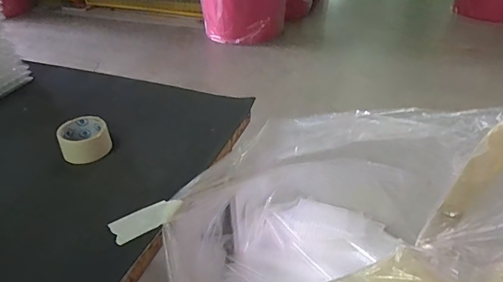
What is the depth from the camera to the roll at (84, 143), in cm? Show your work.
Opposite edges: (59, 148), (109, 131)
True size across the view ≈ 10.0 cm
Size in pixels = √((109 − 59)² + (148 − 131)²) = 53 px
Focal length ≈ 390 px
Distance = focal length × true size ÷ size in pixels = 390 × 10.0 ÷ 53 = 73.6 cm
